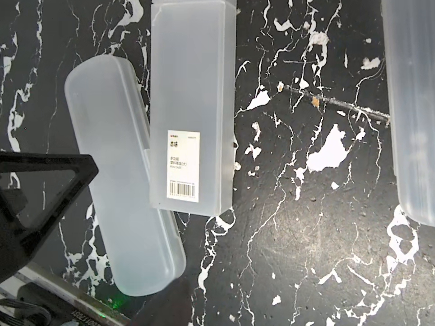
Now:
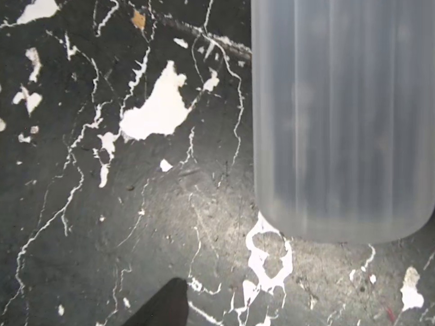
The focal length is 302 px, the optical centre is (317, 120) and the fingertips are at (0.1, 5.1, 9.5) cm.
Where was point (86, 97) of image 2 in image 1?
[286, 147]
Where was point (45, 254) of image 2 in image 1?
[264, 241]
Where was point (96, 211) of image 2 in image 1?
[293, 215]
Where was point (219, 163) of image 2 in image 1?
[367, 183]
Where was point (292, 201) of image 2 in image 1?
[420, 203]
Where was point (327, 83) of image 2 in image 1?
out of view
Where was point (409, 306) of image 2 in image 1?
out of view
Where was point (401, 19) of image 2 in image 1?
out of view
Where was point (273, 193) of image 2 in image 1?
[409, 197]
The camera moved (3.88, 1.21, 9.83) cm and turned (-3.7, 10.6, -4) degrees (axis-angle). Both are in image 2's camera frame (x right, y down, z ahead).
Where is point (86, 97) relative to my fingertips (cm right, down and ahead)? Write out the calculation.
Match in image 1: (286, 147)
Lens distortion: small
Corrected for the turn = (286, 147) rotated by (3.7, -10.6, 4) degrees = (227, 124)
Shift in x = 227 - 86 = 141 px
Pixels from centre = 227 - 317 = -90 px
Depth = (focal length · move right - pixels from centre · move ahead) / shift = (302 · 3.88 - (-90) · 9.83) / 141 = (1171.76 - (-884.7)) / 141 = 2056.46 / 141 = 14.6 cm
Right of the camera = (x - centre x) · depth / focal length = (86 - 317) · 14.6 / 302 = -11.2 cm
Down from the camera = (y - centre y) · depth / focal length = (97 - 120) · 14.6 / 302 = -1.1 cm
Offset = (right, down, depth) - fingertips = (-11.2, -1.1, 14.6) - (0.1, 5.1, 9.5) = (-11.3, -6.2, 5.1) cm
Between the fingers? no
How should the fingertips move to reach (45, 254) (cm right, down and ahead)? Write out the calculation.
Match in image 1: (264, 241)
Lens distortion: small
Corrected for the turn = (264, 241) rotated by (3.7, -10.6, 4) degrees = (198, 219)
Shift in x = 198 - 45 = 153 px
Pixels from centre = 198 - 317 = -119 px
Depth = (focal length · move right - pixels from centre · move ahead) / shift = (302 · 3.88 - (-119) · 9.83) / 153 = (1171.76 - (-1169.77)) / 153 = 2341.53 / 153 = 15.3 cm
Right of the camera ≈ -13.8 cm
Down from the camera ≈ 6.3 cm
Offset = (right, down, depth) - fingertips = (-13.8, 6.3, 15.3) - (0.1, 5.1, 9.5) = (-13.9, 1.2, 5.8) cm
Between the fingers? no
